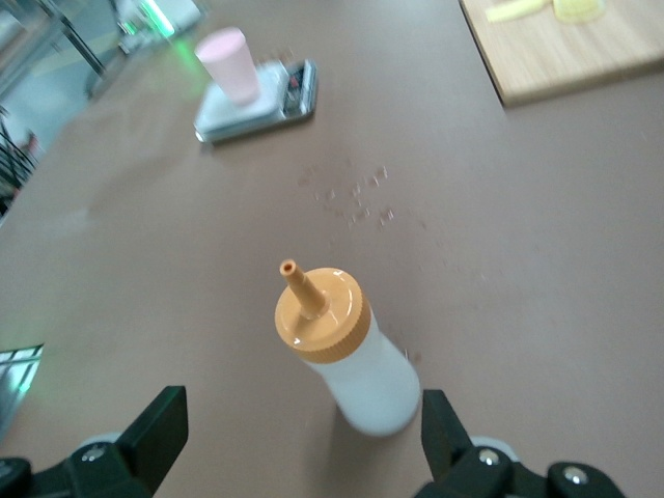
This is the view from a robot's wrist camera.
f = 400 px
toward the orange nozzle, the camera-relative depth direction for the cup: closer
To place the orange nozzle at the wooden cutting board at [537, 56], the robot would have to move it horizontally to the right in the image.
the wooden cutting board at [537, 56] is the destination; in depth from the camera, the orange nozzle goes farther
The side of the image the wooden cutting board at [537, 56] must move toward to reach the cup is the left.
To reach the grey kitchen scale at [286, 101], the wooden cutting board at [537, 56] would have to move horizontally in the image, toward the left.
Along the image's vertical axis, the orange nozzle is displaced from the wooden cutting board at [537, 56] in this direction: down.
